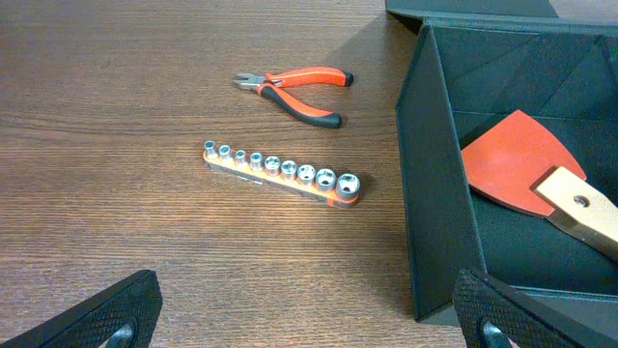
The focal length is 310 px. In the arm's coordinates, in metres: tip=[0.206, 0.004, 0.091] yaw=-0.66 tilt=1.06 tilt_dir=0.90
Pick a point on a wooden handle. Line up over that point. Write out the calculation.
Wooden handle: at (584, 217)
Spot straight below the gripper: (306, 334)
Gap right in the picture ≈ 0.184 m
Gap up in the picture ≈ 0.067 m
Picture right, in the arm's axes = (cos(yaw), sin(yaw)) = (cos(-0.66), sin(-0.66)) = (0.790, -0.613)
Picture up, in the arm's axes = (-sin(yaw), cos(yaw)) = (0.613, 0.790)
Move = gap right × picture right + gap up × picture up = 0.184 × (0.790, -0.613) + 0.067 × (0.613, 0.790) = (0.186, -0.060) m
New position = tip + move = (0.206, 0.004) + (0.186, -0.060) = (0.392, -0.056) m
Length of the move = √(0.186² + (-0.060)²) = 0.195 m
Lined up before the move (within 0.02 m)? 0.195 ≥ 0.02, so no
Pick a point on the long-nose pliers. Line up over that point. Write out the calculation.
Long-nose pliers: at (266, 83)
Spot straight below the gripper: (306, 334)
Gap right in the picture ≈ -0.038 m
Gap up in the picture ≈ 0.205 m
Picture right, in the arm's axes = (cos(yaw), sin(yaw)) = (cos(-0.66), sin(-0.66)) = (0.790, -0.613)
Picture up, in the arm's axes = (-sin(yaw), cos(yaw)) = (0.613, 0.790)
Move = gap right × picture right + gap up × picture up = -0.038 × (0.790, -0.613) + 0.205 × (0.613, 0.790) = (0.096, 0.185) m
New position = tip + move = (0.206, 0.004) + (0.096, 0.185) = (0.302, 0.189) m
Length of the move = √(0.096² + 0.185²) = 0.208 m
Lined up before the move (within 0.02 m)? 0.208 ≥ 0.02, so no
